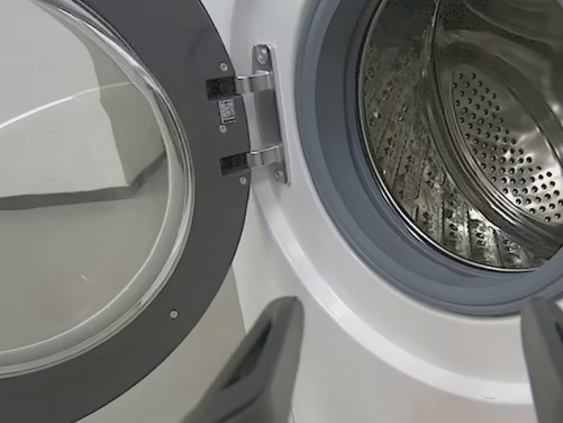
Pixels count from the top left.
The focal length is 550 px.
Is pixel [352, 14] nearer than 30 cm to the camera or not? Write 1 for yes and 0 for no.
0
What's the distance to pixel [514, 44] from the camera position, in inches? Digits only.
30.2
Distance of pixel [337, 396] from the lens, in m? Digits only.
0.676
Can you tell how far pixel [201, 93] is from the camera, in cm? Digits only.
57.6
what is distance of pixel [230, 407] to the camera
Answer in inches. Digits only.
3.3
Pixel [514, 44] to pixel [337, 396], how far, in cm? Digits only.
55.0
